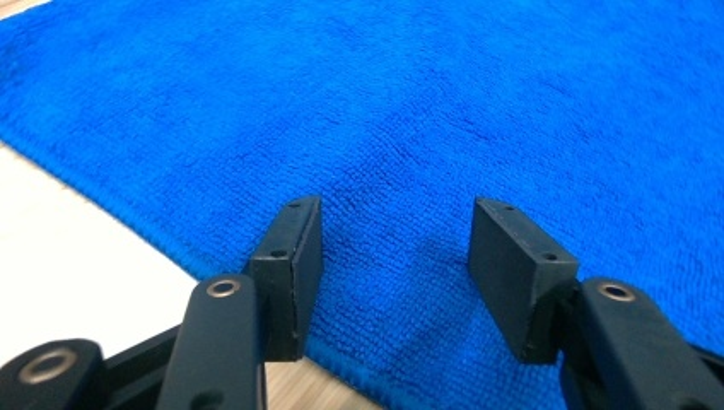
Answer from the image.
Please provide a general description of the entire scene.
A bright blue, textured cloth lies spread across a surface, filling most of the view. The two dark jaws of a gripper extend into the frame from the bottom, held apart above the cloth. A bright white area and some light wood-like surface are visible beside the cloth.
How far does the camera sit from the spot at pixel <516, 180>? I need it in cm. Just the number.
16.4
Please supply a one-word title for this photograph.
Cloth
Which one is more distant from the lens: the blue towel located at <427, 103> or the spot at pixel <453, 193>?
blue towel located at <427, 103>
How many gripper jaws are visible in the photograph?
There are two gripper jaws visible.
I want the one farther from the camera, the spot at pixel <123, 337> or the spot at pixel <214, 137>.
spot at pixel <214, 137>
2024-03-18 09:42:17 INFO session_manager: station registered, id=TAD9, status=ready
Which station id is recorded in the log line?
The id is TAD9.
